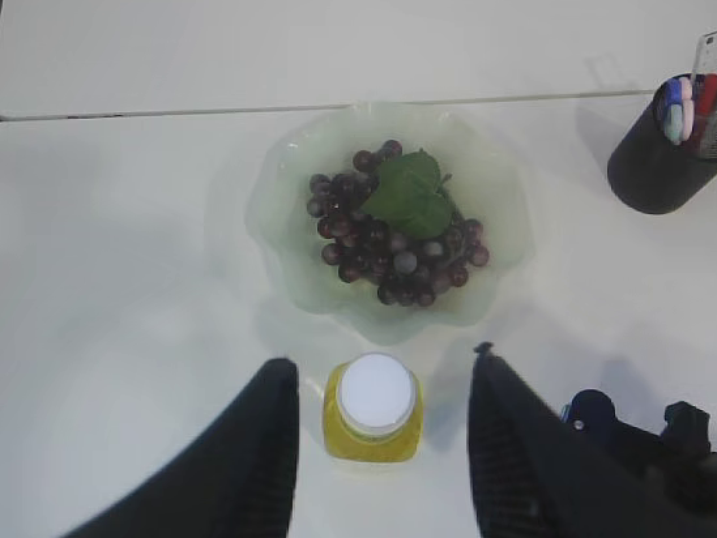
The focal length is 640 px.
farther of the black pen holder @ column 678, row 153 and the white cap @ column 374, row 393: black pen holder
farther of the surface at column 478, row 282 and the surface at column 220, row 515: surface at column 478, row 282
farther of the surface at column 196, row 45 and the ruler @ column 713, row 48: surface at column 196, row 45
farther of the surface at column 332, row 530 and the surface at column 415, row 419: surface at column 332, row 530
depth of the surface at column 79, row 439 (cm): 52
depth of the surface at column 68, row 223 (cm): 58
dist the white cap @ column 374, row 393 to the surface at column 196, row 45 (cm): 47
